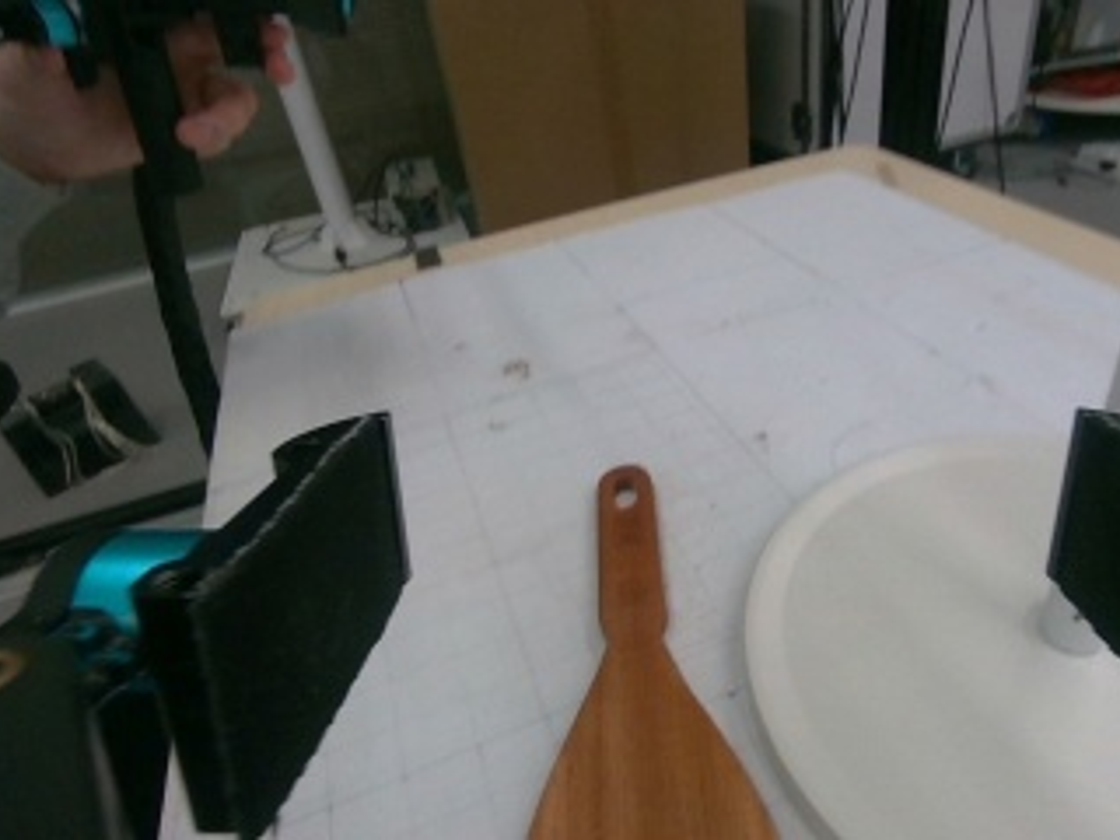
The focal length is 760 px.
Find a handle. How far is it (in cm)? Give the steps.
Position in the image: (635, 607)
Opposite edges: (600, 554), (659, 554)
Apparent span = 659 - 600 = 59 px
Actual span ~ 2.3 cm
Depth = focal length * actual span / apparent span = 760 * 2.3 / 59 = 29.6 cm
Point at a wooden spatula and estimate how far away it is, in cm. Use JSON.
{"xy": [649, 778], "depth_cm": 22.5}
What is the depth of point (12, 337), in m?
2.273
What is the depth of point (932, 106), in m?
1.387
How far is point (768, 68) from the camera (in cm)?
229.0
